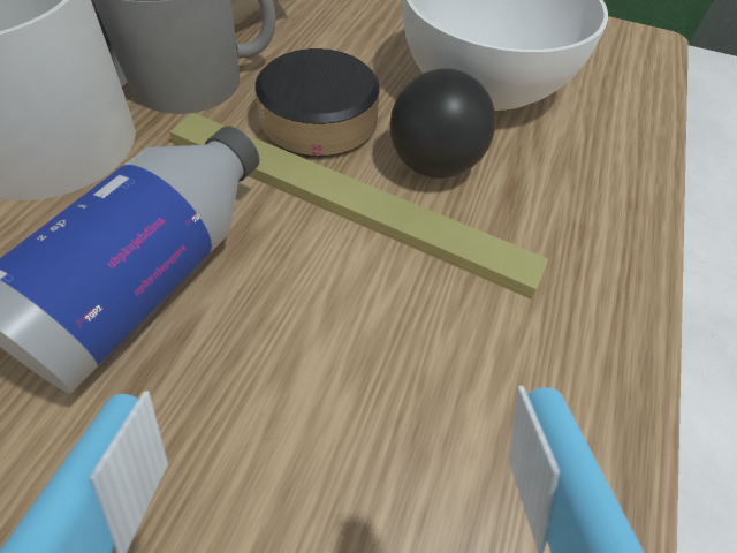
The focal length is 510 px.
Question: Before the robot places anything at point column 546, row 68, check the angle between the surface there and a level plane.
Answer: 85 degrees

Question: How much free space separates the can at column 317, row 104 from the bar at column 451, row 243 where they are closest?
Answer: 6 mm

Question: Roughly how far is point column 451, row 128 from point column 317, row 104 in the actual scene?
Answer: 92 mm

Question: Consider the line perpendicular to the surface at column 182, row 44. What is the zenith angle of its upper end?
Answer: 88 degrees

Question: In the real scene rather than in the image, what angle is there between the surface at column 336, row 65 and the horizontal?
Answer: 0 degrees

